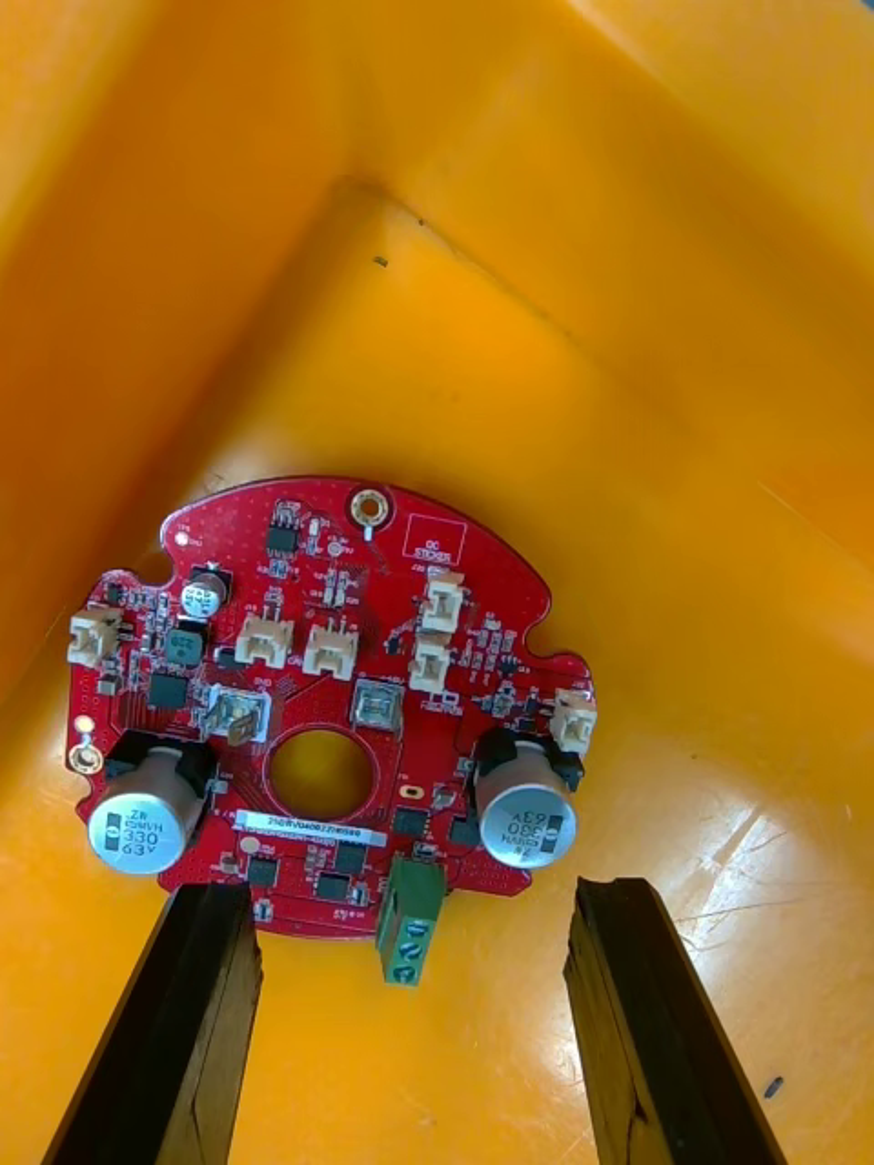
Prompt: Width of the silver cylinder at (523, 810) please.
Response: 0.6 inches

Prompt: distance the silver cylinder at (523, 810) and the circuit board at (414, 632)
Response: 1.3 inches

